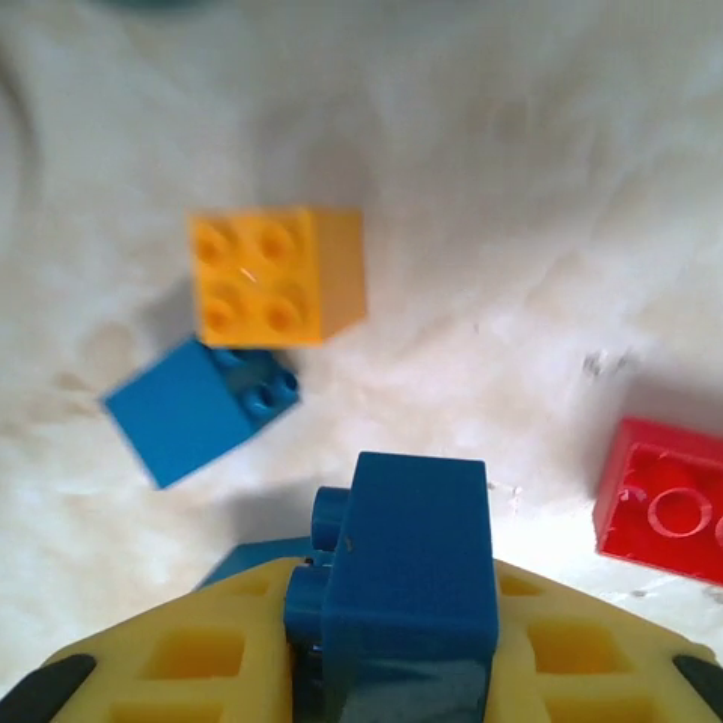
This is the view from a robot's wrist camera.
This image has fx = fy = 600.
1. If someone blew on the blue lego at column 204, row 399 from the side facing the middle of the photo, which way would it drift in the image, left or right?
Left.
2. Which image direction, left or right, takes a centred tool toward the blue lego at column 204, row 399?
Left.
